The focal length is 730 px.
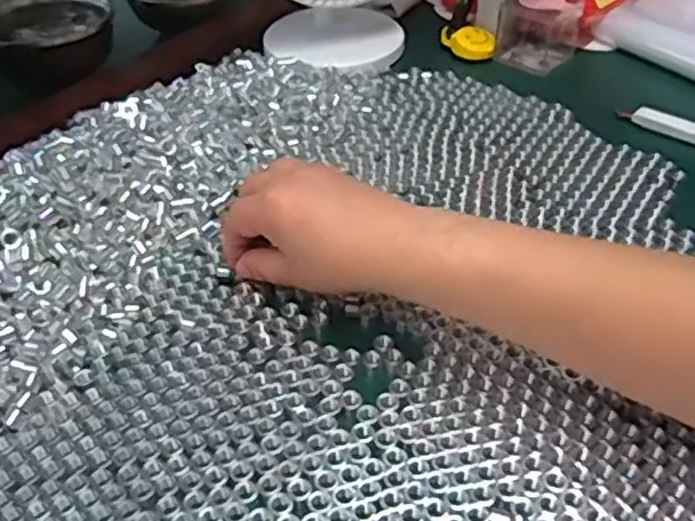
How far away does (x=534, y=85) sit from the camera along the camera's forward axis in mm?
648

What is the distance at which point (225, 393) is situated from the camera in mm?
391

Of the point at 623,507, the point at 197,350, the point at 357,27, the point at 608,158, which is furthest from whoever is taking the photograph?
the point at 357,27

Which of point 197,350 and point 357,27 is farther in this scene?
point 357,27

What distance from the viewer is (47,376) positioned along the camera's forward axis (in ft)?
1.288

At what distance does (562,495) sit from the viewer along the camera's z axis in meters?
0.343

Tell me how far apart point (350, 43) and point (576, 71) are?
213mm

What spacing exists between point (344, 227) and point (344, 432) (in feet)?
0.349

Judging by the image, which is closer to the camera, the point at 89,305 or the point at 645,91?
the point at 89,305

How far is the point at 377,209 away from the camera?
39.2 centimetres

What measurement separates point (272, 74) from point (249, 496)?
391 mm

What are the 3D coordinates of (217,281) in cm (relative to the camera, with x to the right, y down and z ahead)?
(-8.4, 1.4, 46.1)

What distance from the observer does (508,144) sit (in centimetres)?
57.6

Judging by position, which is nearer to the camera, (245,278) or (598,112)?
(245,278)

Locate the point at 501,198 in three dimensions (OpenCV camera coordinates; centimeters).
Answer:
(10.7, -4.4, 52.4)

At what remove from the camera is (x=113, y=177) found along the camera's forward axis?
49.2cm

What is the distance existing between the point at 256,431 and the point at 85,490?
0.292ft

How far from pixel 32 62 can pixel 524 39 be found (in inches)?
18.33

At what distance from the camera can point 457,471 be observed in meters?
0.353

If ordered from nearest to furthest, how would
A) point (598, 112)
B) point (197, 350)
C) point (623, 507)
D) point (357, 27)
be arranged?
point (623, 507)
point (197, 350)
point (598, 112)
point (357, 27)

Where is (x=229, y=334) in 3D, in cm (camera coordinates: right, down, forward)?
(-7.1, 4.4, 42.4)

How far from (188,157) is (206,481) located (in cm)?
26.6

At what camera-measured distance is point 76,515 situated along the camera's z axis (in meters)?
0.336
